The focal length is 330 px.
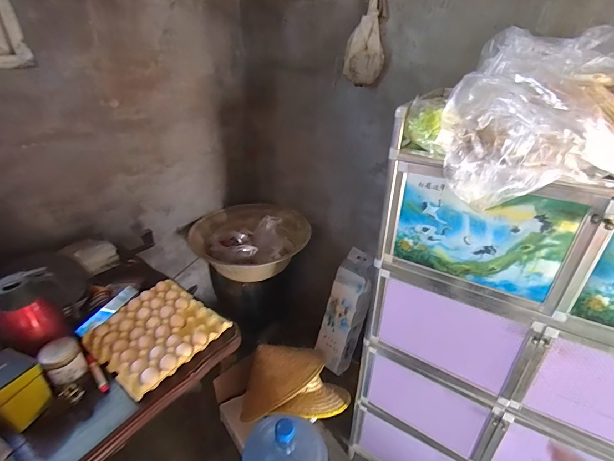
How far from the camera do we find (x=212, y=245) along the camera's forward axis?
1.676m

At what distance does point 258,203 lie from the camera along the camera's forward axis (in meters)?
1.859

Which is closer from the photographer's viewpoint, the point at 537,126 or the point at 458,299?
the point at 537,126

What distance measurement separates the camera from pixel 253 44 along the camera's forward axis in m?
1.505

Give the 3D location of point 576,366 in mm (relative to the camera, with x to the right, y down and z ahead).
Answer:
(590, 298, 751)

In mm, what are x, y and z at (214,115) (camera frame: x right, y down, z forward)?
(-460, -571, 1596)

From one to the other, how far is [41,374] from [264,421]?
0.696 meters

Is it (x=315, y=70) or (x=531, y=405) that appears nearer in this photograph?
(x=531, y=405)

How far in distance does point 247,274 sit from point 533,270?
111.1cm

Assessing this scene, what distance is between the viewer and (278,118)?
165.3cm

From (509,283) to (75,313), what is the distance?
1.213m

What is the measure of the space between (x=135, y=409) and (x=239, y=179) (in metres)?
1.238

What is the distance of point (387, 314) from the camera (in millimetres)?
1041

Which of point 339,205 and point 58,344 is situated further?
point 339,205

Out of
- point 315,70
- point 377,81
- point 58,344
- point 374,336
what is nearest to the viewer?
point 58,344

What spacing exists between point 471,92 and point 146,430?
1663 mm

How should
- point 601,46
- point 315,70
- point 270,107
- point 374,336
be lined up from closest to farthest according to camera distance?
point 601,46 < point 374,336 < point 315,70 < point 270,107

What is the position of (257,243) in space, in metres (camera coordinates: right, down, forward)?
(-0.228, 0.059, 1.478)

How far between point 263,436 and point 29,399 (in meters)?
0.680

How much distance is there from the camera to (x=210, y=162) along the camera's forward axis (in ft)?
5.322

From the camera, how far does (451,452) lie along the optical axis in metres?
1.089

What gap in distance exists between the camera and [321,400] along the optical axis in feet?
4.171

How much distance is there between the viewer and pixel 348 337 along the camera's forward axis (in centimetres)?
165.8
